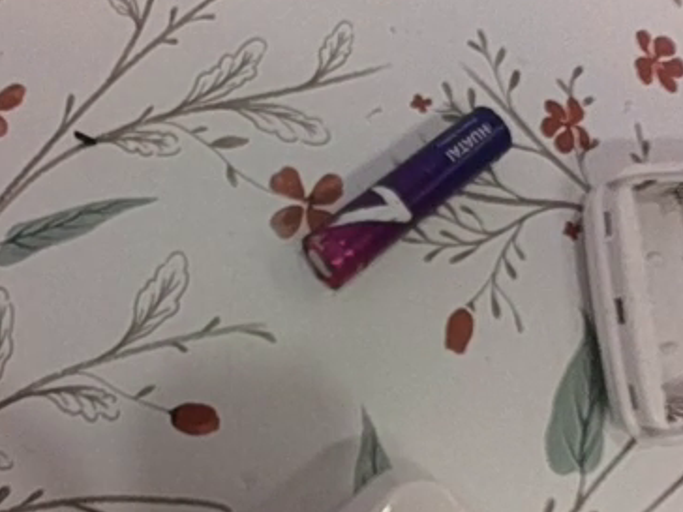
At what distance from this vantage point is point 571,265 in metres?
0.122

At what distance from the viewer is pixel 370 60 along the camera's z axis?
0.120m

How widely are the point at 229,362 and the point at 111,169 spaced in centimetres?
4.0

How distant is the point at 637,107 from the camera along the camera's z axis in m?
0.132

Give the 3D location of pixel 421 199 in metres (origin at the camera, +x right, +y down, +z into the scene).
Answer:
(0.013, -0.010, 0.107)

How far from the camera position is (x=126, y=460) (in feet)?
0.325

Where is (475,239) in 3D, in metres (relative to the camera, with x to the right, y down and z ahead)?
(0.025, -0.003, 0.118)

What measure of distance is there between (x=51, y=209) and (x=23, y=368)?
0.091 feet

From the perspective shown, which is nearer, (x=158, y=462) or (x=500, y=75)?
(x=158, y=462)

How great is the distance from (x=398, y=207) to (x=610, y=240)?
4.1 centimetres

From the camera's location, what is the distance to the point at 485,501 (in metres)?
0.110

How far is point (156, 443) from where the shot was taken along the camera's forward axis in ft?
0.330

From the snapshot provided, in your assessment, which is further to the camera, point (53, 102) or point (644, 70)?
point (644, 70)

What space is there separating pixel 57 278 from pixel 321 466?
5.6cm

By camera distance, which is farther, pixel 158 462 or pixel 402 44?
pixel 402 44

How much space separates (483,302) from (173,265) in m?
0.056

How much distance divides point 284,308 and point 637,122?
0.088 meters

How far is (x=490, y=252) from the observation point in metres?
0.118

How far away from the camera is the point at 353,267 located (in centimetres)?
10.5

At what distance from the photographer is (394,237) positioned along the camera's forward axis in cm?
10.7

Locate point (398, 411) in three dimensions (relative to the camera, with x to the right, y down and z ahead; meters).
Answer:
(0.010, 0.027, 0.110)
